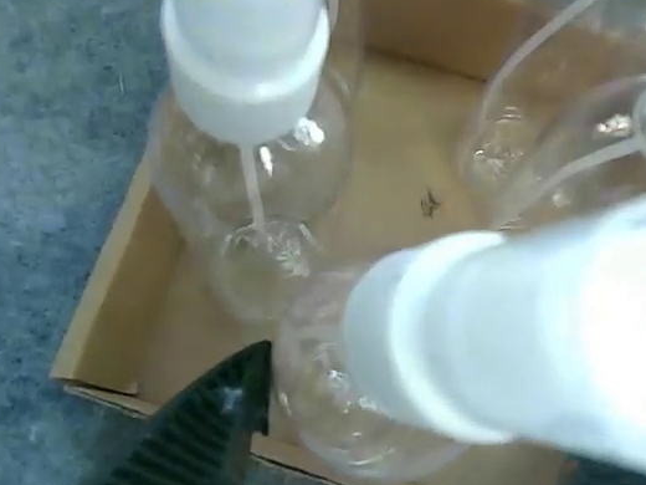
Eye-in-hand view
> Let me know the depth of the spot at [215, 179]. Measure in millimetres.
about 103mm
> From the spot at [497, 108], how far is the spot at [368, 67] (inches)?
about 2in
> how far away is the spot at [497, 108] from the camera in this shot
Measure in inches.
about 8in
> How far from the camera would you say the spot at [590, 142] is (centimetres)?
about 11cm
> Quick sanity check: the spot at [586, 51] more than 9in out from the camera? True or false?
false
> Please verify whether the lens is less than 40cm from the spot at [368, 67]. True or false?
true
